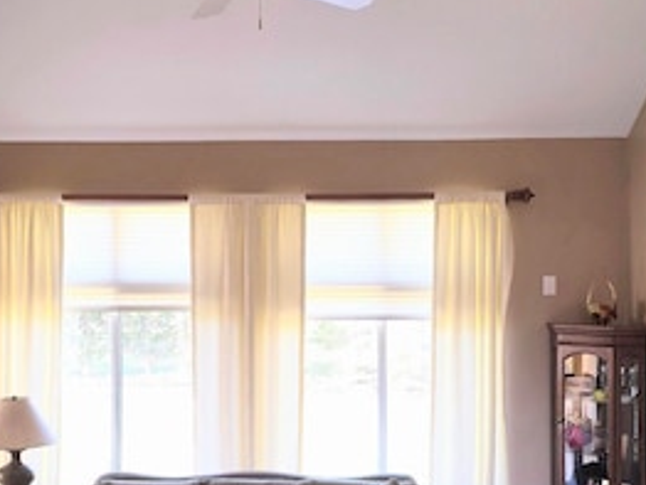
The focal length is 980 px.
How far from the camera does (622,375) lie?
5.76m

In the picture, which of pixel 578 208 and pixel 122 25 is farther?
pixel 578 208

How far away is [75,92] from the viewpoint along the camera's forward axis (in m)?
5.77

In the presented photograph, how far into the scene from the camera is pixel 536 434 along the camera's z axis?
623 cm

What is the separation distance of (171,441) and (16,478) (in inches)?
45.0

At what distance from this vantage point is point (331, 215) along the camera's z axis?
20.7 feet

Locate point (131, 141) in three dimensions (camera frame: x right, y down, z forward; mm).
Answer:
(-1231, -646, 6238)

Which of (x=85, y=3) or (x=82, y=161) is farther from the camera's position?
(x=82, y=161)

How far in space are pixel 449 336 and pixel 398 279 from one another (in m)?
0.50

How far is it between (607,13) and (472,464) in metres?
2.77

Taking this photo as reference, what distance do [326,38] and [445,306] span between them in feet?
6.06

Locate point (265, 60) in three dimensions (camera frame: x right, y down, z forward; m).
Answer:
(-0.33, -1.03, 5.56)

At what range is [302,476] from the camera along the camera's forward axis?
571cm

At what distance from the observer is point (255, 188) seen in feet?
20.5

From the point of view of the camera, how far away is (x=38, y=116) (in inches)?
236

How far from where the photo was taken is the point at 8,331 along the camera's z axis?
6.11 metres

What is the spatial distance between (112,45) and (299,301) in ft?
6.35

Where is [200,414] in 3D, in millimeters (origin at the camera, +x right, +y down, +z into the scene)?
(-772, 1088, 6081)

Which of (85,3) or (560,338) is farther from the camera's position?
(560,338)

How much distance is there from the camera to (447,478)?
6.07 m

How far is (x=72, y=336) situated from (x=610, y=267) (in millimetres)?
3474
